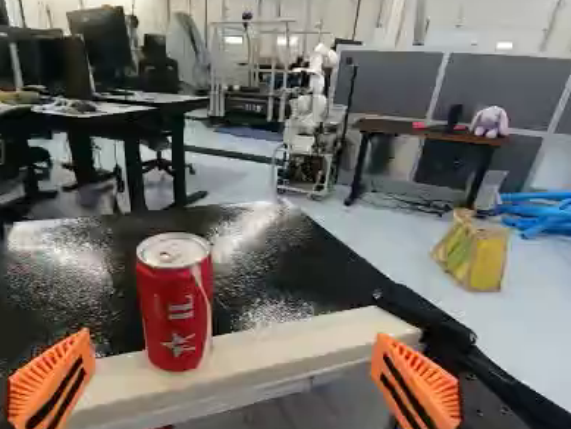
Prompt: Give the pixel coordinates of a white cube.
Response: White cube not visible

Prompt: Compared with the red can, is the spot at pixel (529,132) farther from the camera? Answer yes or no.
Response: Yes

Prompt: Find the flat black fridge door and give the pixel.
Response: No flat black fridge door in this image

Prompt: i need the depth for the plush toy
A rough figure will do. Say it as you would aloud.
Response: Ten feet

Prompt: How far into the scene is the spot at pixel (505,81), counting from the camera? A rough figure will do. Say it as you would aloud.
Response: Ten feet

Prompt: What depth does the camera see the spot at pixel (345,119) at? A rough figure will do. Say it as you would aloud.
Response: Eleven feet

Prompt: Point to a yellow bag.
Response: (473,251)

